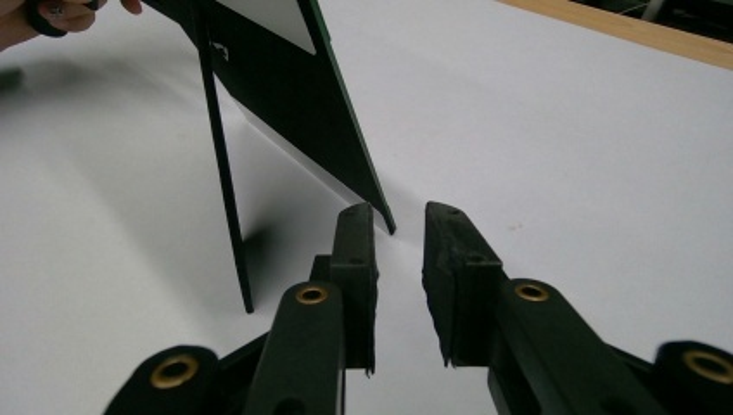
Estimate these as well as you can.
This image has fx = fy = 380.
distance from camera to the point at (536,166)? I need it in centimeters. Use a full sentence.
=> In camera coordinates, the point at (536,166) has a depth of 25 centimeters.
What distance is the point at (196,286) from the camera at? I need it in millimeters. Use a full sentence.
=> The distance from the camera to the point at (196,286) is 205 millimeters.
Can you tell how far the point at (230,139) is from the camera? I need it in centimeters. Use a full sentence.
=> The camera is separated from the point at (230,139) by 28 centimeters.
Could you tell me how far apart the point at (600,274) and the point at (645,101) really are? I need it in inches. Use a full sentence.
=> distance from the point at (600,274) to the point at (645,101) is roughly 7 inches
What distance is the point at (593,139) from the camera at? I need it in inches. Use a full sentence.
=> From the lens, the point at (593,139) is about 10 inches away.
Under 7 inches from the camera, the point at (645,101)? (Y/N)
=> N
